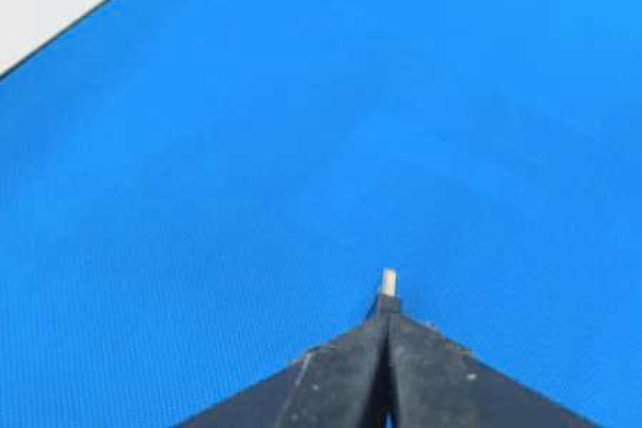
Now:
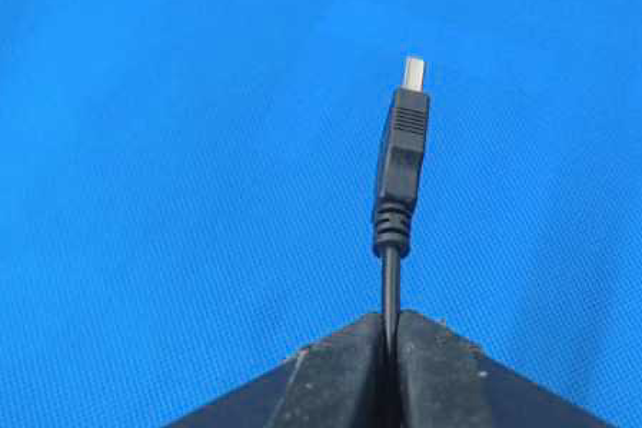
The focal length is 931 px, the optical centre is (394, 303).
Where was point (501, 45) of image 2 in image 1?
[504, 174]
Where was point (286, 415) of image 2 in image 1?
on the gripper
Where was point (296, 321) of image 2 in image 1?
hidden
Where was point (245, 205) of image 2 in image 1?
[273, 263]
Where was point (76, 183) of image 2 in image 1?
[128, 221]
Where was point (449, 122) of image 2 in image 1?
[455, 226]
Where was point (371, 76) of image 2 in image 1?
[392, 180]
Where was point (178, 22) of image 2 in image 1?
[233, 109]
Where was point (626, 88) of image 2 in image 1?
[606, 225]
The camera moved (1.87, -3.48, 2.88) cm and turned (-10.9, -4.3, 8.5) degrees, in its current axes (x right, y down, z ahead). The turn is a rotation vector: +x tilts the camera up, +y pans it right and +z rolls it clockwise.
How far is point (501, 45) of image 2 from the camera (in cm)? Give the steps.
Match in image 1: (504, 174)
Lens distortion: small
Corrected for the turn = (504, 174) rotated by (10.9, 4.3, -8.5) degrees = (547, -37)
Disparity in y = -37 - 45 = -82 px
Pixels from centre = -37 - 303 = -340 px
Depth = (focal length * move down - pixels from centre * move ahead) / disparity = (931 * (-3.48) - (-340) * 2.88) / (-82) = (-3239.88 - (-979.2)) / (-82) = -2260.68 / (-82) = 27.6 cm
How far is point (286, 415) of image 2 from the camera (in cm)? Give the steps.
Match in image 1: it moves with the camera, so can't triangulate
Estimated depth ≈ 10.6 cm
